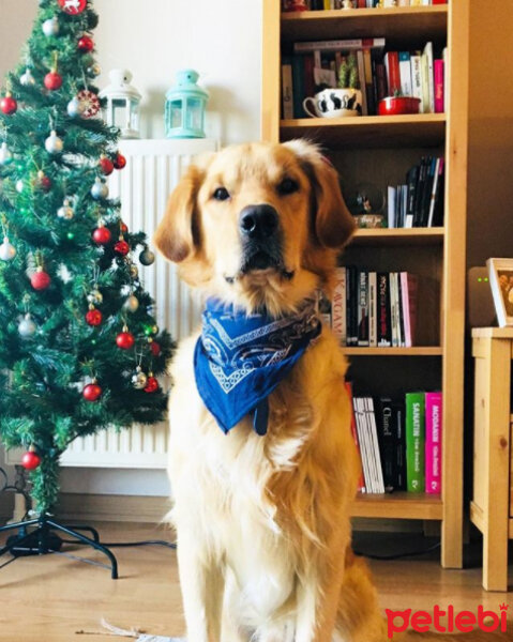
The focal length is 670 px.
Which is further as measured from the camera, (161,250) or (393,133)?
(393,133)

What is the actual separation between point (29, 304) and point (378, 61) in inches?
51.1

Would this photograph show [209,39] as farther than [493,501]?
Yes

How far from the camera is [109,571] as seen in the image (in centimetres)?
187

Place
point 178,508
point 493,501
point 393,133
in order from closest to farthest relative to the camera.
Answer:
1. point 178,508
2. point 493,501
3. point 393,133

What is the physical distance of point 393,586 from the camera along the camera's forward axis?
1.78 meters

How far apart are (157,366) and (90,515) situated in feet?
2.42

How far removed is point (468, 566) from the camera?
6.31ft

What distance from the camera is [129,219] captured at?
2.26m

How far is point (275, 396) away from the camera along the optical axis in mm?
1146

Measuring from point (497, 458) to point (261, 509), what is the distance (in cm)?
91

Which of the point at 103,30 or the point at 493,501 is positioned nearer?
the point at 493,501

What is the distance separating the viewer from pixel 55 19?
1831 mm

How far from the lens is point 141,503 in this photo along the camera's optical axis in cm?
238

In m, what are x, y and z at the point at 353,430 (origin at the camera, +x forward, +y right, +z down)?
(2.05, 0.30, 0.34)

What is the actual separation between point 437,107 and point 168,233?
3.72 ft

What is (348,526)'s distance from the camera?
1169mm

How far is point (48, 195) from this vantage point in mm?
1823

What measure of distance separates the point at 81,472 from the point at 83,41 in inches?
56.7

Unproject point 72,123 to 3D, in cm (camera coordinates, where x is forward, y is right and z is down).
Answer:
(185, -51, -55)

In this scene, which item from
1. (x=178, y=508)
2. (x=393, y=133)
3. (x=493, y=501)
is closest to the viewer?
(x=178, y=508)

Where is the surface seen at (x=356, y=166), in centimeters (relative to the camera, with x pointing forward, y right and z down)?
(228, 34, -53)

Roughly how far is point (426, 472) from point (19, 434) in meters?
1.19
